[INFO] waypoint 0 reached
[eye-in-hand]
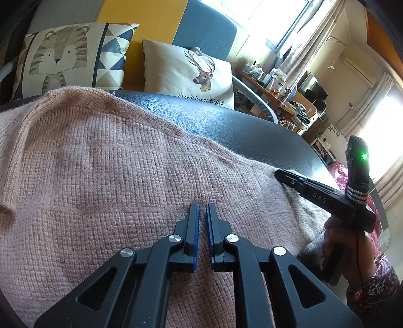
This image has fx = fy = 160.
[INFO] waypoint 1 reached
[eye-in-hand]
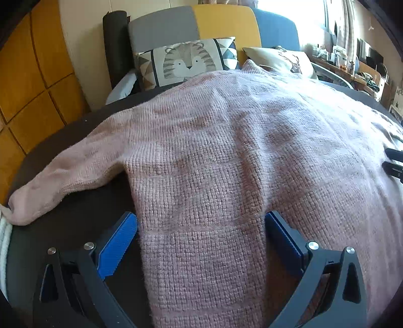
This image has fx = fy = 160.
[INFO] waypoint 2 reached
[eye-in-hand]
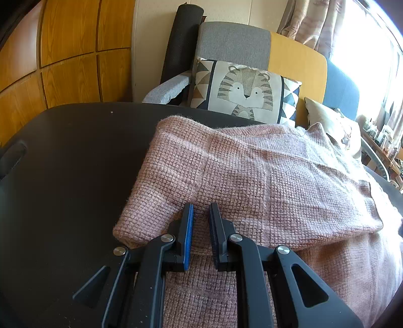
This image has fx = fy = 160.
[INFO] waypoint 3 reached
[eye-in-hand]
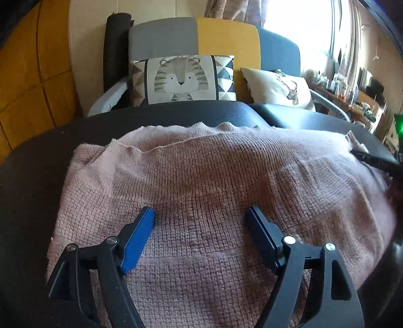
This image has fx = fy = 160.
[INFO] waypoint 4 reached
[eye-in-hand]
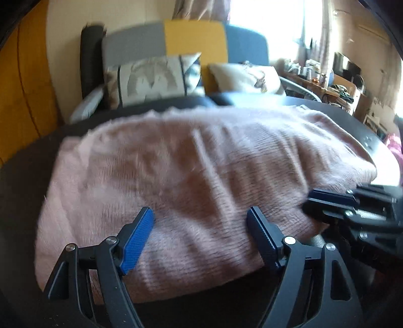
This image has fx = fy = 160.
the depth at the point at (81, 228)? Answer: around 3.8 in
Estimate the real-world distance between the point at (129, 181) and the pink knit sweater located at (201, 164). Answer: around 2.7 in
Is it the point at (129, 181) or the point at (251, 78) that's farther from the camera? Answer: the point at (251, 78)
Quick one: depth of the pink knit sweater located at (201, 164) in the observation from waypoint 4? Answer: around 5.2 in
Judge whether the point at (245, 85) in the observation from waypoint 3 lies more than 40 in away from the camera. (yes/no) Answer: no
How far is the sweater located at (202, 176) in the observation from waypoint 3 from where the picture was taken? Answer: around 4.8 in
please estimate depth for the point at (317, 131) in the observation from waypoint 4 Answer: around 7.0 in
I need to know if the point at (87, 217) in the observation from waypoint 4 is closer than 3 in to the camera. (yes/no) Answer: no
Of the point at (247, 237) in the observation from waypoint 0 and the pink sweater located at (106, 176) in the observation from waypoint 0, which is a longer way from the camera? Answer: the point at (247, 237) in the observation from waypoint 0
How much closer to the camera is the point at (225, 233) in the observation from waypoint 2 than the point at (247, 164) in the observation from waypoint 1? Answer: 2.0 in
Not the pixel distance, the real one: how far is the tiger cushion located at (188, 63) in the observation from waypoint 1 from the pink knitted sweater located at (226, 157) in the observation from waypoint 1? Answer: around 26.2 in
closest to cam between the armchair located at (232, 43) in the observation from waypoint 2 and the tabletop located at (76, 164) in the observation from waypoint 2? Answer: the tabletop
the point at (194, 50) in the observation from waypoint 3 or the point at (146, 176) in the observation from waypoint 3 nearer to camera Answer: the point at (146, 176) in the observation from waypoint 3
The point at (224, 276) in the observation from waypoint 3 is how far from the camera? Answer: around 3.0 in
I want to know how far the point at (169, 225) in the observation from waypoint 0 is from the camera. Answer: around 4.1 in
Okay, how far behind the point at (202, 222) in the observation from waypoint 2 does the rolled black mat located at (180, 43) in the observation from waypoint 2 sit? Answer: around 20.3 in
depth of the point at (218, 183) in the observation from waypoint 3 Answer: around 4.7 in
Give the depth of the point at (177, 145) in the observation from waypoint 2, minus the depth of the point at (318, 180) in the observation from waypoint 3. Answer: 1.7 in
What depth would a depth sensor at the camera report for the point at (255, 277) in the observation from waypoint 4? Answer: around 3.9 in
